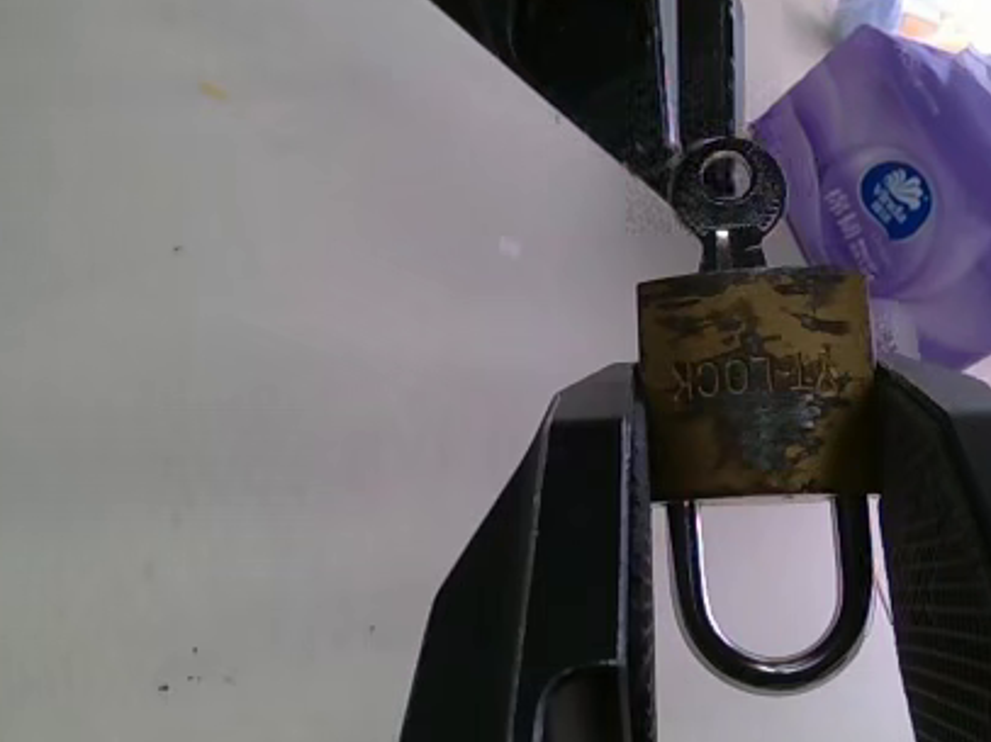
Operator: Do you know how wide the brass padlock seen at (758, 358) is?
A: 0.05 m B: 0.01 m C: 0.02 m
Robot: C
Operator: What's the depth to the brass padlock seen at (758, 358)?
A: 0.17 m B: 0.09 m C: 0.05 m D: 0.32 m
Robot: B
